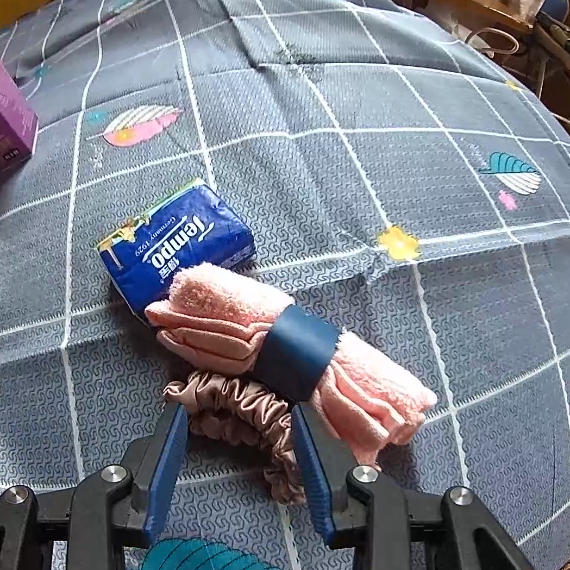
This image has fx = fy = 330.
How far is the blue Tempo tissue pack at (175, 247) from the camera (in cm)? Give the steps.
Actual size ≈ 7.2 cm
Edges: (113, 283), (235, 213)
Size in pixels = √((235 − 113)² + (283 − 213)²) = 141 px
Distance = focal length × actual size ÷ size in pixels = 330 × 7.2 ÷ 141 = 16.9 cm
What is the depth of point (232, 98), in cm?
22.8
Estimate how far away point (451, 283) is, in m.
0.166
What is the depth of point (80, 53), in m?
0.298
